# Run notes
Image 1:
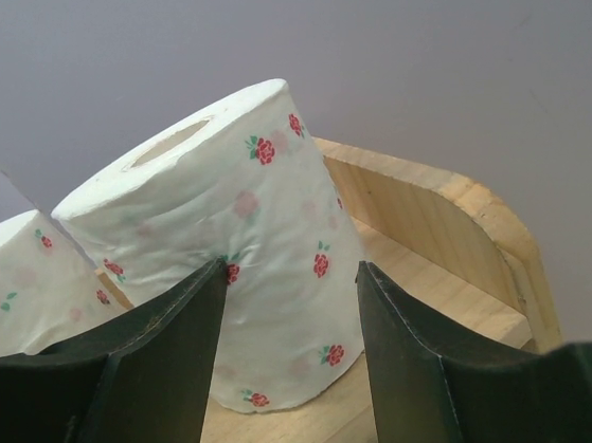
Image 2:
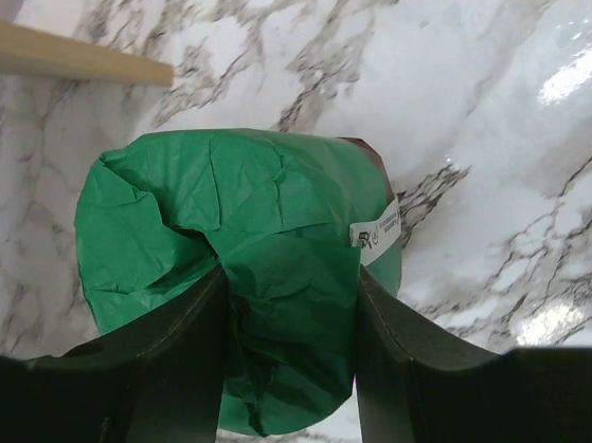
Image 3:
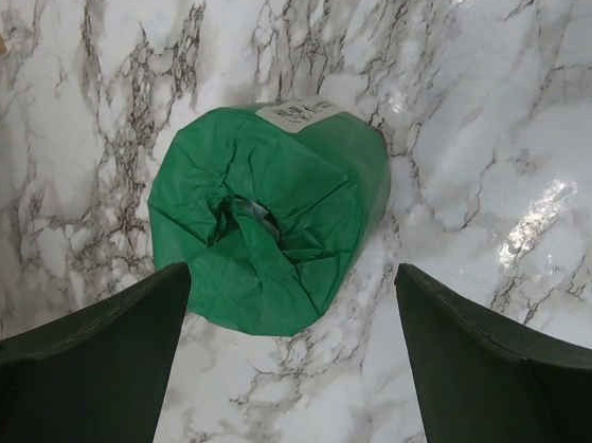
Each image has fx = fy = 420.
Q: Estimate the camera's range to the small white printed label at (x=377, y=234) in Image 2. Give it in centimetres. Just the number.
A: 16.2
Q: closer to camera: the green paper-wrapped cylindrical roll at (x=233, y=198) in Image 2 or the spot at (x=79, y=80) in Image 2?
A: green paper-wrapped cylindrical roll at (x=233, y=198) in Image 2
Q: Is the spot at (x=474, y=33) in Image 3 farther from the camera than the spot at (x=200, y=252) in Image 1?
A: Yep.
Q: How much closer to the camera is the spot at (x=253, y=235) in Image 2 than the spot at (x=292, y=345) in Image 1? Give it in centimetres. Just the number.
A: 4.5
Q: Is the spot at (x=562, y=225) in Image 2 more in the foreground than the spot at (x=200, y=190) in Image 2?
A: Nope.
